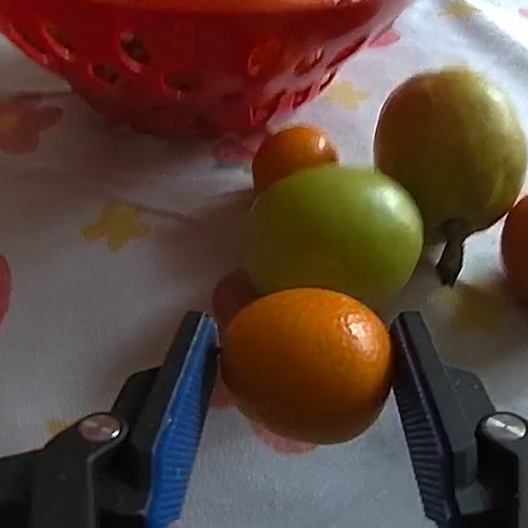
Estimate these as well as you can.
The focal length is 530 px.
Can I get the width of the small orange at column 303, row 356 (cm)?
3.5
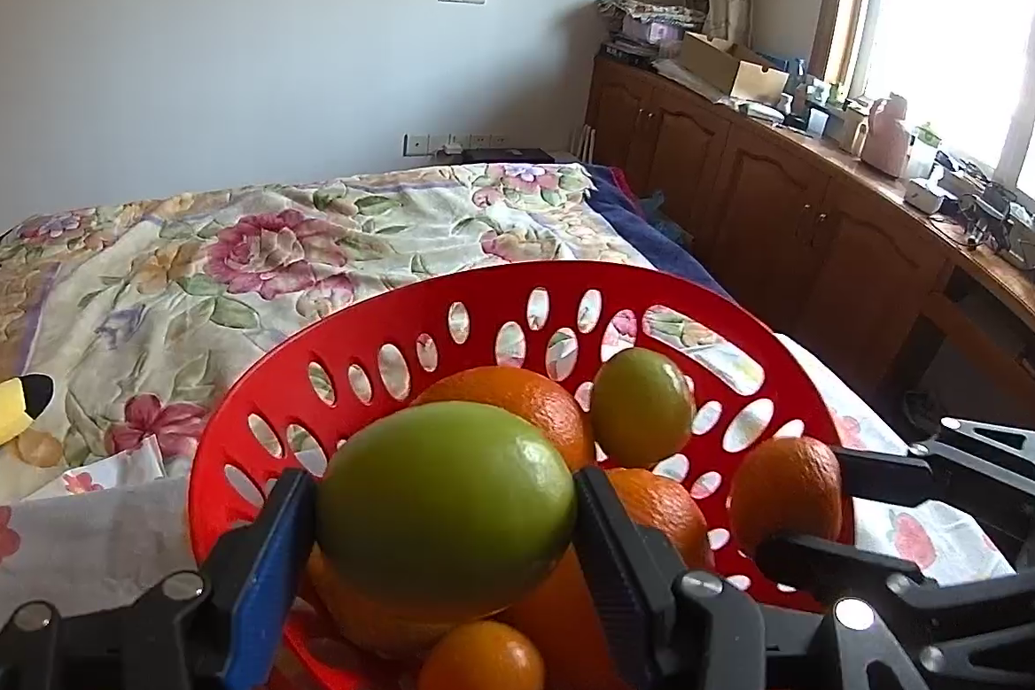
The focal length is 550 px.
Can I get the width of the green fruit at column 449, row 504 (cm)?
5.2
